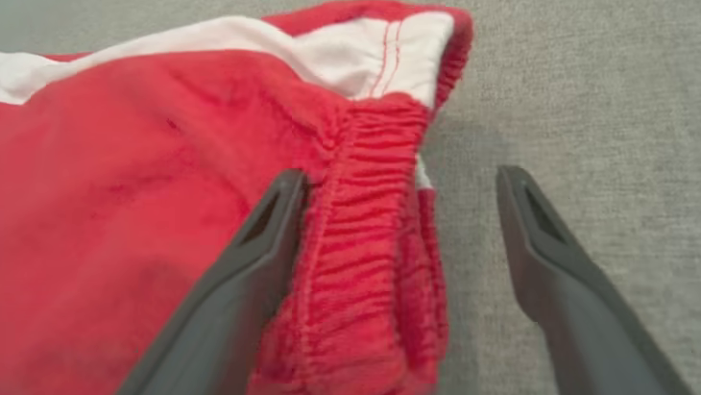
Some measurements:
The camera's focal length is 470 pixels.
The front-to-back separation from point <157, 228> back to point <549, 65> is 28 mm.
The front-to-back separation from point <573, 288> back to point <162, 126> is 61 mm.
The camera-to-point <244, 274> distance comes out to 82 mm.
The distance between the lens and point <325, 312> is 88 mm.
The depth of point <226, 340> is 73 mm.
